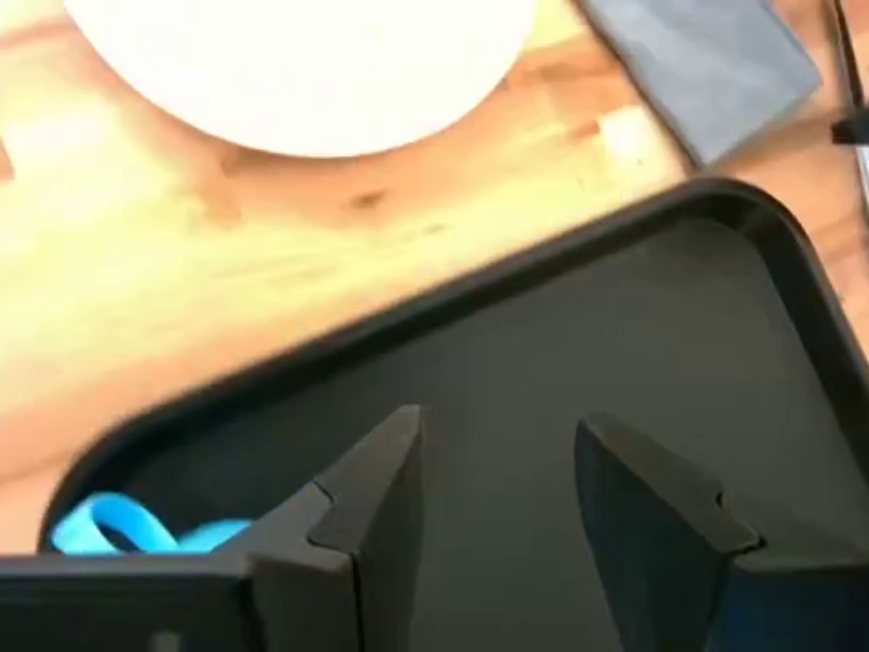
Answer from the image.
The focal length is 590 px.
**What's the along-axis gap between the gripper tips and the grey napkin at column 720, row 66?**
323mm

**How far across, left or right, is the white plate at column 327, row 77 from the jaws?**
Left: 80mm

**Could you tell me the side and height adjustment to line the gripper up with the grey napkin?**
Right: 167mm, up: 87mm

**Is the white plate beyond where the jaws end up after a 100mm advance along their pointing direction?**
Yes

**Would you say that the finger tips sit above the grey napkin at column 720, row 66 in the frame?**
No

